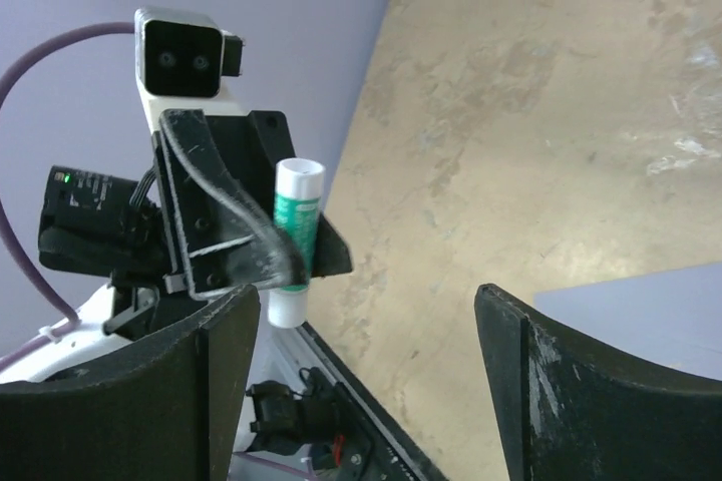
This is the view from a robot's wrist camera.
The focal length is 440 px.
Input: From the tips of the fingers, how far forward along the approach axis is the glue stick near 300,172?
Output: 66 mm
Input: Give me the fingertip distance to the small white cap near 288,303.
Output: 67 mm
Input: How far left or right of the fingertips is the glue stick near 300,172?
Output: Left: 28 mm
